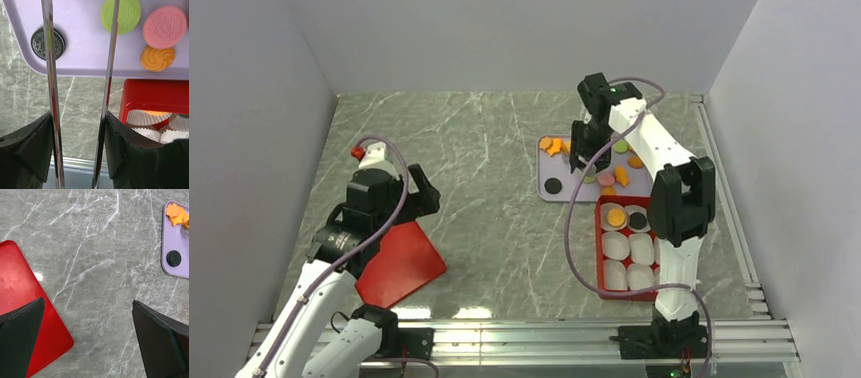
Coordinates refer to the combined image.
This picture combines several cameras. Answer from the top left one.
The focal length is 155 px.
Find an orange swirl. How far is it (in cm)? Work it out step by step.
Position in the image: (156, 58)
Opposite edges: (140, 57), (173, 60)
Size in the image = √((173 − 140)² + (60 − 57)²) = 33 px
True size ≈ 4.0 cm
Distance from the camera = focal length × true size ÷ size in the image = 155 × 4.0 ÷ 33 = 18.8 cm
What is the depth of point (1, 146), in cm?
6.2
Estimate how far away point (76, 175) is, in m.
0.537
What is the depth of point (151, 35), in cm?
17.6
